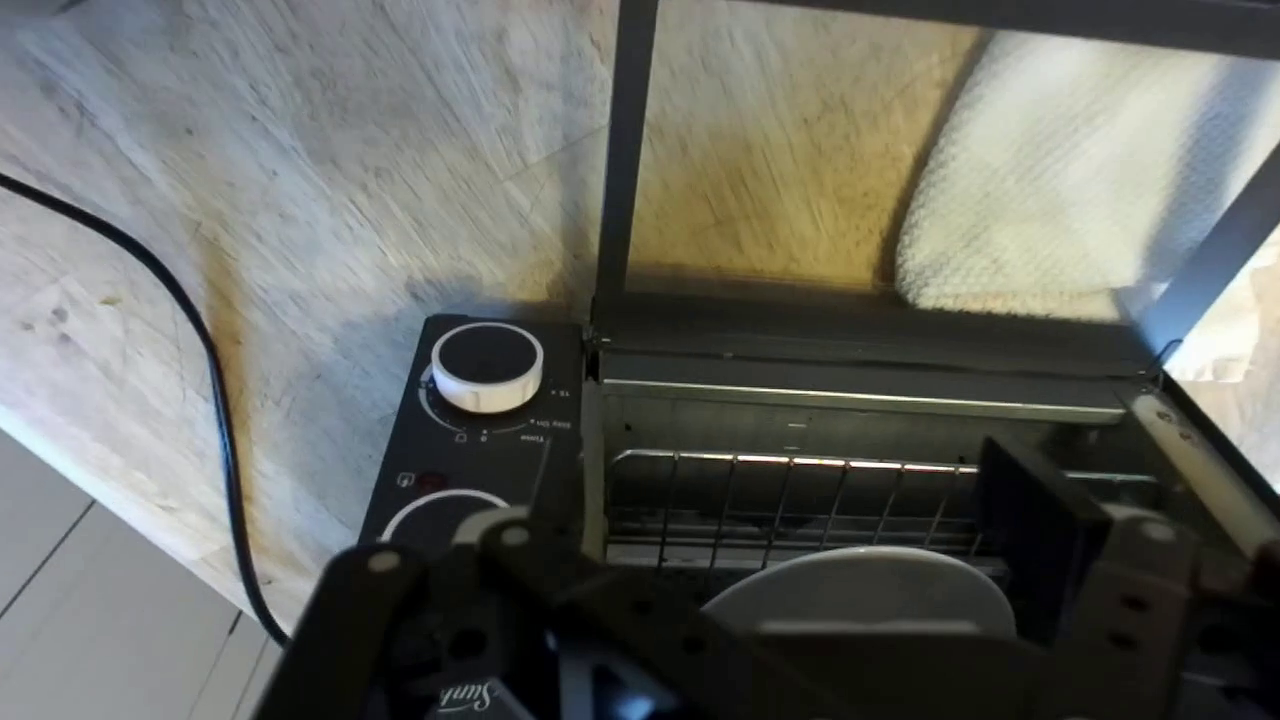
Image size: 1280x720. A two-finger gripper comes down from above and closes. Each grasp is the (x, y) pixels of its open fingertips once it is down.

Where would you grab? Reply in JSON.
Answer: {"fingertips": [[231, 587], [278, 580]]}

